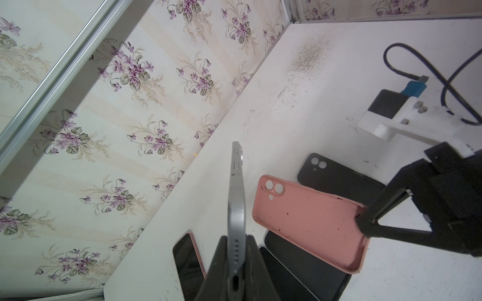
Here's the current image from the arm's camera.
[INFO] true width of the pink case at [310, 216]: 75 mm
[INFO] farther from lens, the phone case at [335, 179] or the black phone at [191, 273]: The black phone
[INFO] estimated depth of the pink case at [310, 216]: 226 mm
